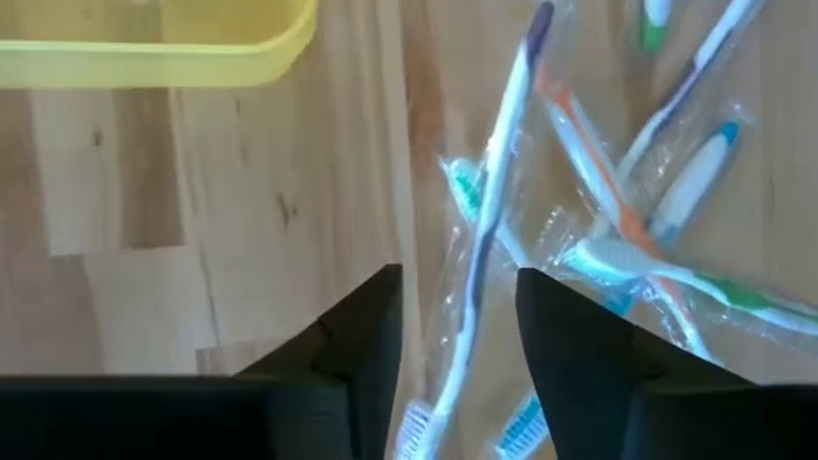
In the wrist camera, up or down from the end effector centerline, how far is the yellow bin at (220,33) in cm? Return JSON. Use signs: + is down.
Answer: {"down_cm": -6.3}
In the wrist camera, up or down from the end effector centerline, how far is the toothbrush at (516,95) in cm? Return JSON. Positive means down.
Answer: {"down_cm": -4.2}
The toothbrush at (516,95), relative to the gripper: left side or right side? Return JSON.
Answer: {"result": "right"}
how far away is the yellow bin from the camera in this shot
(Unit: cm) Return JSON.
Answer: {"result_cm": 15.8}
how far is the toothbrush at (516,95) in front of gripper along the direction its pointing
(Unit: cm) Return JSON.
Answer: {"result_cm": 6.2}
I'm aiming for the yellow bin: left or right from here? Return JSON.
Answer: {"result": "left"}
